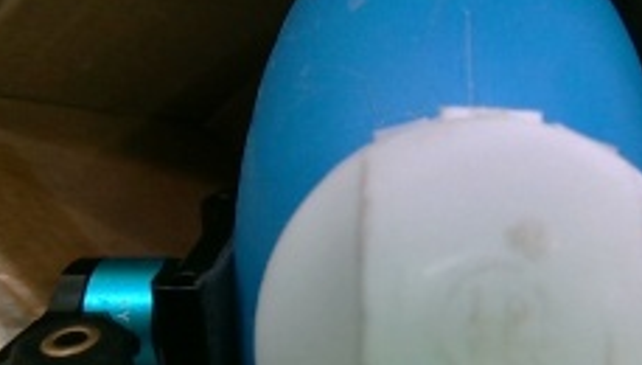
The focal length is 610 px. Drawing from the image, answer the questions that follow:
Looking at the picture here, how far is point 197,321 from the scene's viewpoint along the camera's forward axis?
7.9 centimetres

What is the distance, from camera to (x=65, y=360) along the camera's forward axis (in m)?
0.069

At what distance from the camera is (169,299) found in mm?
78

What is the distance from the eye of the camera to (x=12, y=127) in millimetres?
115

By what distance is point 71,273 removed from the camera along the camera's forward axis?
81mm

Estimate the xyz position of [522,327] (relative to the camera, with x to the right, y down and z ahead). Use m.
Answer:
(0.019, 0.013, 0.054)

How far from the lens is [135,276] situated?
0.267 ft

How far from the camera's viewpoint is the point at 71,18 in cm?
11.4

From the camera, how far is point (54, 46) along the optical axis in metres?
0.118

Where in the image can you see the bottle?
(458, 74)

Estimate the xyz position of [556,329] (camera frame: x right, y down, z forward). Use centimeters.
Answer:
(2.2, 1.3, 5.3)
